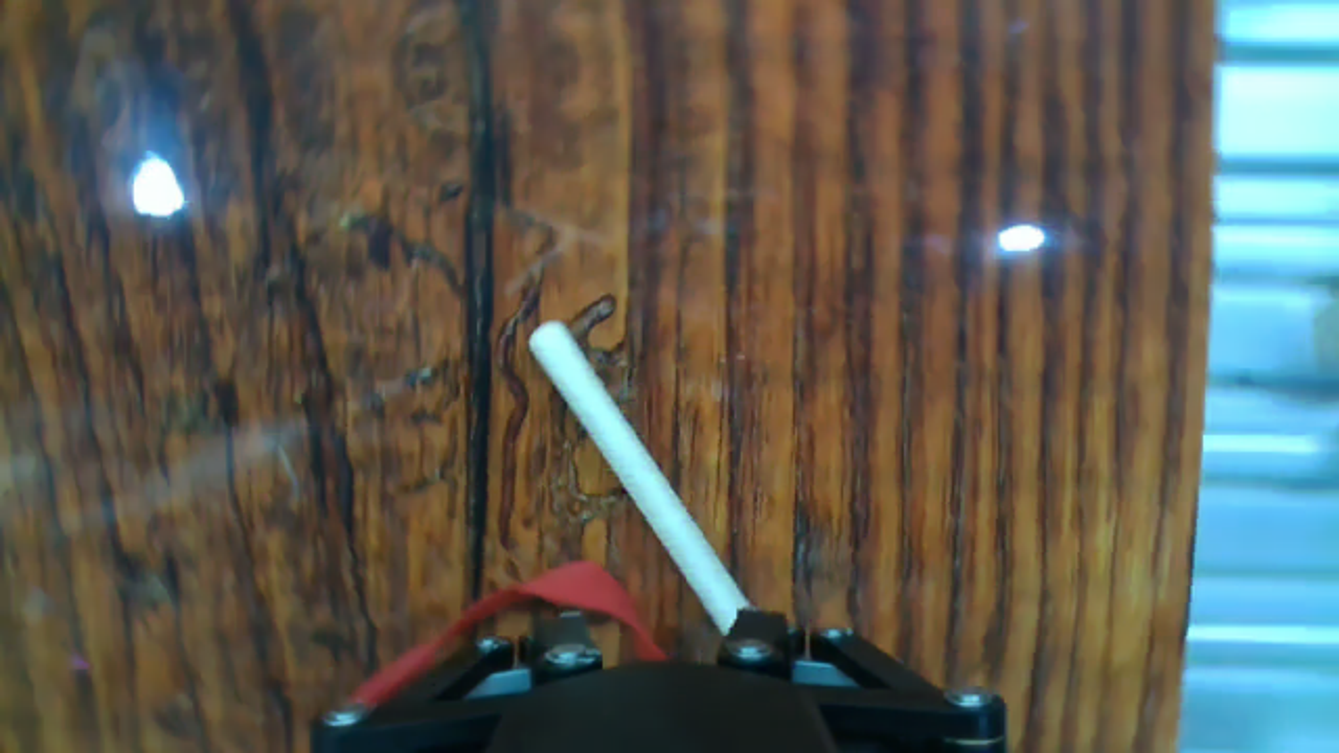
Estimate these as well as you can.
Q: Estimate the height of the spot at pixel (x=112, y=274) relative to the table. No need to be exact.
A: 0 inches
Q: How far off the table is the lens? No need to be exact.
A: 14 inches
